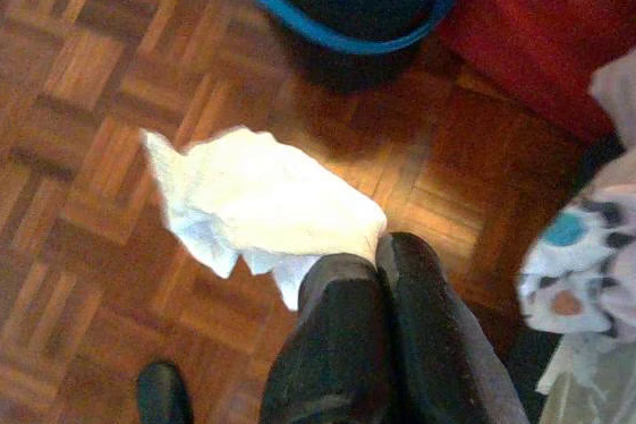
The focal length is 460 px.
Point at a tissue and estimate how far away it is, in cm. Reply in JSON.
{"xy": [260, 206], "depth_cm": 11.5}
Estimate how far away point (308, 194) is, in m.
0.116
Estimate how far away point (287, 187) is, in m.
0.119
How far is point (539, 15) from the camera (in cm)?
50.4
